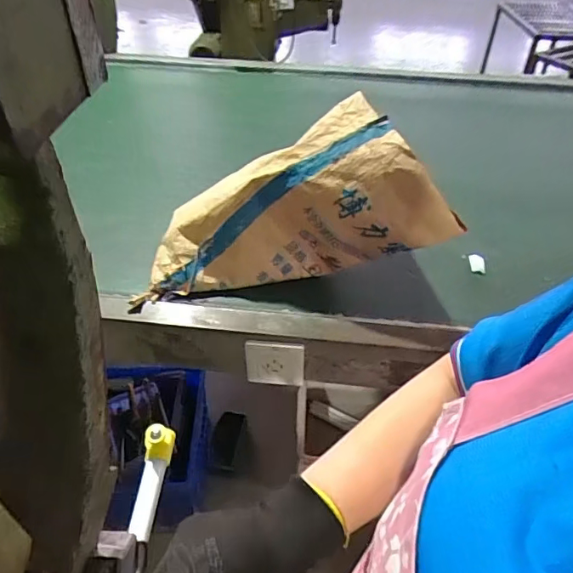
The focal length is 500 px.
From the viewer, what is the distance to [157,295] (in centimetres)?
80.0

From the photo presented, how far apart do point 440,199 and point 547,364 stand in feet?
1.628

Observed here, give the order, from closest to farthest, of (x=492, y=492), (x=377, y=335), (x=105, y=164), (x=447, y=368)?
1. (x=492, y=492)
2. (x=447, y=368)
3. (x=377, y=335)
4. (x=105, y=164)

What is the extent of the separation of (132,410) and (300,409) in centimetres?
47.0

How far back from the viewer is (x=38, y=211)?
0.140 m

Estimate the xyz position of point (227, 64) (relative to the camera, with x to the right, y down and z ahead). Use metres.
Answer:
(-0.217, -0.815, 1.847)

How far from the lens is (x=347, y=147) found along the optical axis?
74.8 centimetres

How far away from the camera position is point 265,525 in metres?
0.346

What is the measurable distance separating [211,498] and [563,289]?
1414mm

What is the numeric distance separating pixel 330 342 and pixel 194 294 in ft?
0.778

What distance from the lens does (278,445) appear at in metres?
1.784

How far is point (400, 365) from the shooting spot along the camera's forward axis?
0.755 metres

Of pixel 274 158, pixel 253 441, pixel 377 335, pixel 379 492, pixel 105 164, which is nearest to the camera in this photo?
pixel 379 492

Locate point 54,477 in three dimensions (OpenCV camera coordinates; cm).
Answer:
(-7.9, 6.5, 17.2)

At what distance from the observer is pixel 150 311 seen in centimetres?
77.5

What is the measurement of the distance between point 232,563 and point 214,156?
1.067m

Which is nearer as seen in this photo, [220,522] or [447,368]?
[220,522]

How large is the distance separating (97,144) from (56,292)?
1.177 meters

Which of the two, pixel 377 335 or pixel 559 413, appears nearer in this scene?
pixel 559 413

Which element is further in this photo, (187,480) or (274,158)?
(187,480)

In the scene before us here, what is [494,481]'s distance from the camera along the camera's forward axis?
0.214 m

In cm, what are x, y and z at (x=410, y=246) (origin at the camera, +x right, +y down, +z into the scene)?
(18.5, -5.9, 75.5)

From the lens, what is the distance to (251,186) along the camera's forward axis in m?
0.793
